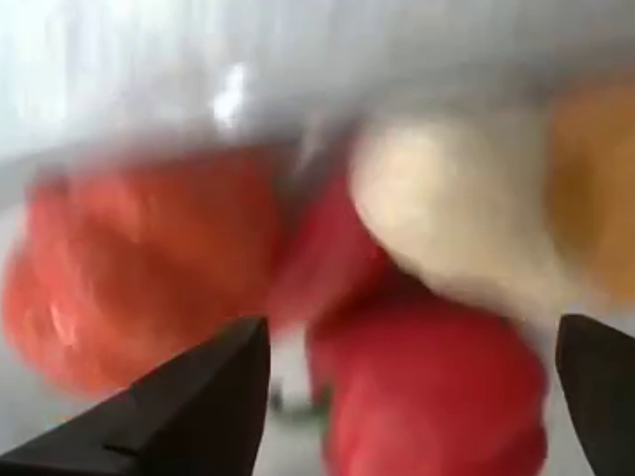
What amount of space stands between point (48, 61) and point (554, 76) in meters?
0.168

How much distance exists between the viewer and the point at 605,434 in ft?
0.279

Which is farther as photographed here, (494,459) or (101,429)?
(494,459)

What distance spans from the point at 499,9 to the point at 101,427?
0.547ft

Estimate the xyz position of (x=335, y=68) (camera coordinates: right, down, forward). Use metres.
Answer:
(0.006, -0.056, 0.190)

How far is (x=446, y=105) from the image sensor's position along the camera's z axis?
0.194 m

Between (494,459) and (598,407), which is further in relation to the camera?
(494,459)

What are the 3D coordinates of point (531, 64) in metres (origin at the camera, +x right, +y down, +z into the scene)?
(0.071, -0.058, 0.185)

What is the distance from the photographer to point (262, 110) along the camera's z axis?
199mm

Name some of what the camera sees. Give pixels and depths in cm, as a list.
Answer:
- red pepper (425, 425): 16.9 cm

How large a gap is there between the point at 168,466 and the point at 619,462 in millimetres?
64

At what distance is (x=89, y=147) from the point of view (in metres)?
0.209

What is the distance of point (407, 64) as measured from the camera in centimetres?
18.8

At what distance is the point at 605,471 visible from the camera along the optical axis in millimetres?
85

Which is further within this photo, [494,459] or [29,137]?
[29,137]

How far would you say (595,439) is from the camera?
0.088m

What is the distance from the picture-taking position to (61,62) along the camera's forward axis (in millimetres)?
194

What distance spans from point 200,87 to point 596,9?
0.131m
